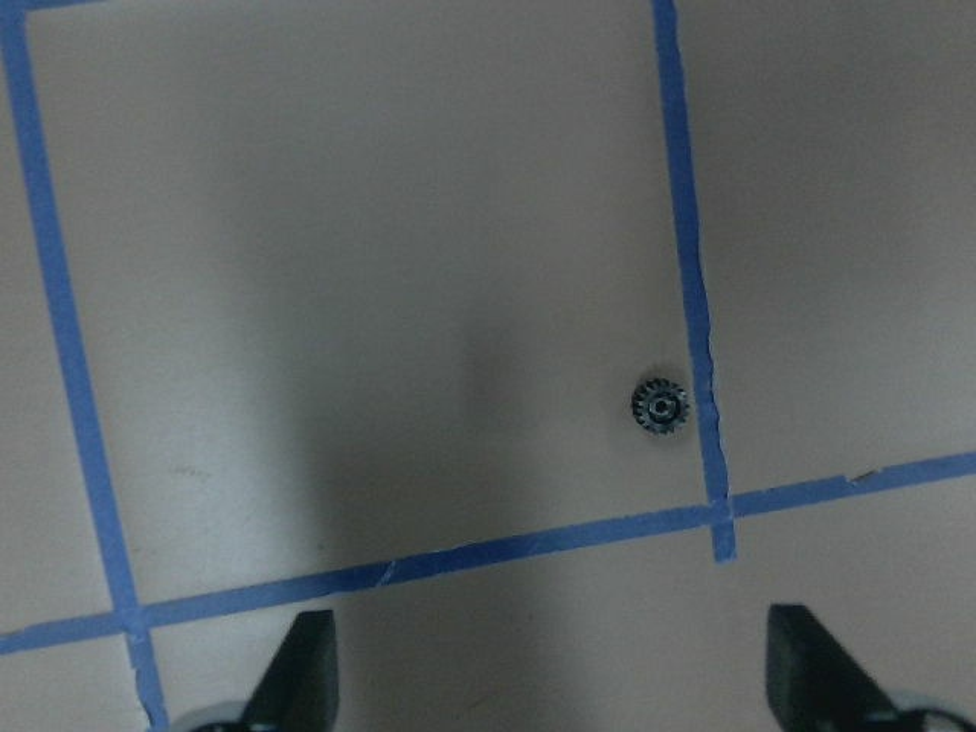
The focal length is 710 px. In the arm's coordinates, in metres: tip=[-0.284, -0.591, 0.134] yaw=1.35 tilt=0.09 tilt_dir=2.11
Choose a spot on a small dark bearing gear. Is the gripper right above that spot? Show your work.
Small dark bearing gear: at (659, 403)
Spot straight below the gripper: (504, 495)
Error right in the picture ≈ 0.063 m
Error up in the picture ≈ 0.037 m
Picture right, in the arm's axes = (cos(yaw), sin(yaw)) = (cos(1.35), sin(1.35)) = (0.219, 0.976)
Picture up, in the arm's axes = (-sin(yaw), cos(yaw)) = (-0.976, 0.219)
Move = error right · picture right + error up · picture up = 0.063 · (0.219, 0.976) + 0.037 · (-0.976, 0.219) = (-0.022, 0.070) m
Target = tip + move = (-0.284, -0.591) + (-0.022, 0.070) = (-0.306, -0.521) m
Length of the move = √((-0.022)² + 0.070²) = 0.073 m
Lined up (within 0.02 m)? 0.073 ≥ 0.02, so no
